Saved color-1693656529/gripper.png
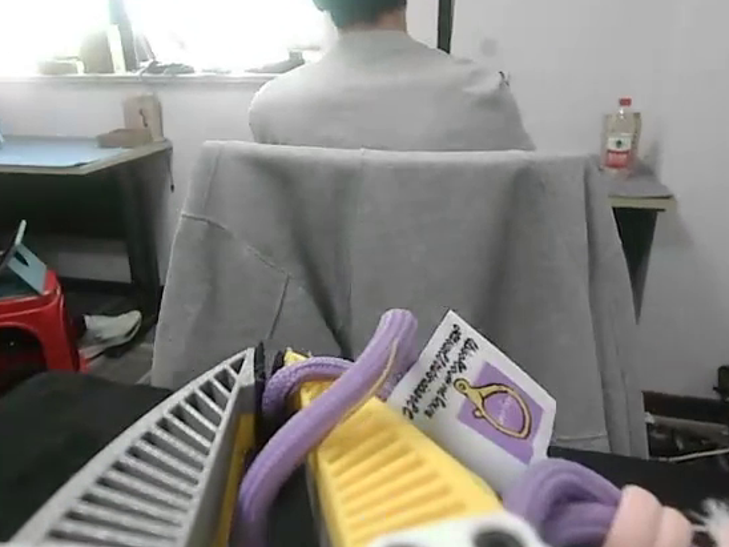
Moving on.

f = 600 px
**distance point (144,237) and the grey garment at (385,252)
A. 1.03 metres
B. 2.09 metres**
B

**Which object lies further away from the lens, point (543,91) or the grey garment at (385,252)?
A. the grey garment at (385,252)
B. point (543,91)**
B

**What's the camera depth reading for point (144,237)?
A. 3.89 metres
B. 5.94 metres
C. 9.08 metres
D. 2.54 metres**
D

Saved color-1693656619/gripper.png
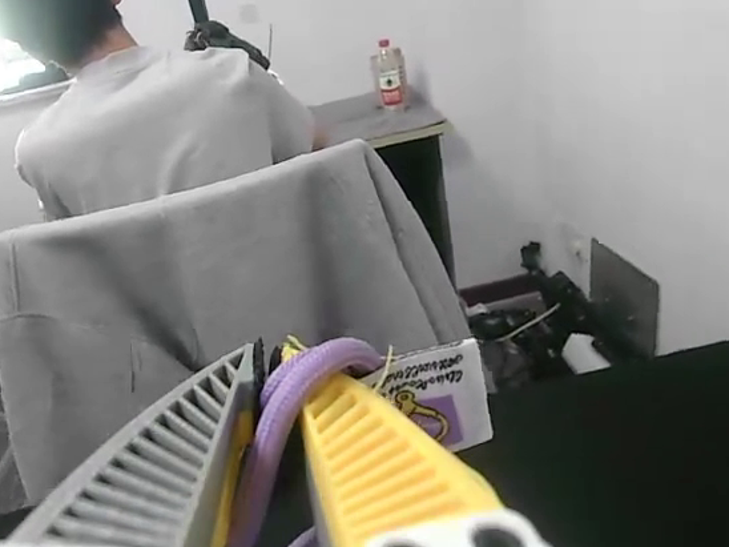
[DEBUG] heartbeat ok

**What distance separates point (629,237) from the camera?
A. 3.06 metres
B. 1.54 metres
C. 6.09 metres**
B

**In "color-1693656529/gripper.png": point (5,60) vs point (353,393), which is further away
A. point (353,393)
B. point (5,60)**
B

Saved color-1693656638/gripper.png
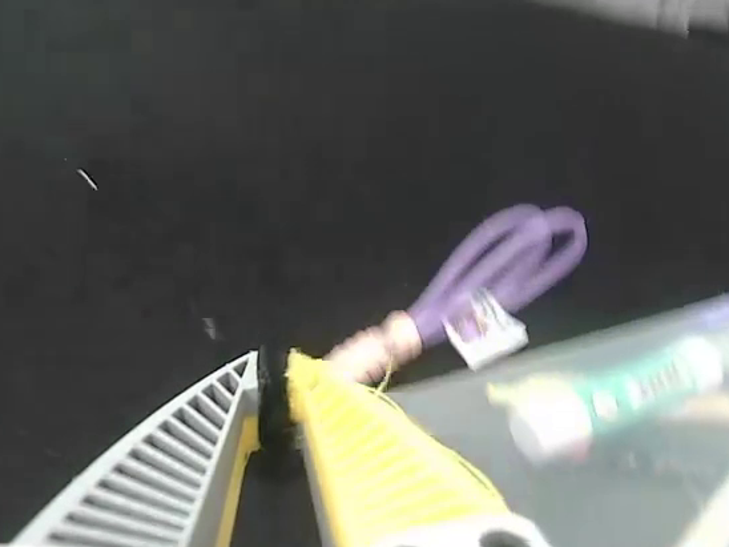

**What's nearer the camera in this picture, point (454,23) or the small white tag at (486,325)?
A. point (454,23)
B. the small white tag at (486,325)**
B

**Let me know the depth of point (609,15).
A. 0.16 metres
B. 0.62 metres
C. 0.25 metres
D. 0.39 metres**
D

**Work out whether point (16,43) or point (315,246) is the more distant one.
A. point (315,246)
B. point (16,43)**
B

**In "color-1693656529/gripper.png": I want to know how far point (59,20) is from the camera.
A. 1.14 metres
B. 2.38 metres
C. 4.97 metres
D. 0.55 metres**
B

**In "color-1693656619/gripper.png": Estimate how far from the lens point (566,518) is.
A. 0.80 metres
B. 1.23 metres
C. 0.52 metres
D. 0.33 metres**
C

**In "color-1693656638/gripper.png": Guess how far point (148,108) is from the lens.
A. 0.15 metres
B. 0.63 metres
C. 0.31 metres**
C

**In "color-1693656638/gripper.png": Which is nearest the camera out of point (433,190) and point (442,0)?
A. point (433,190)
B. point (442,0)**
A

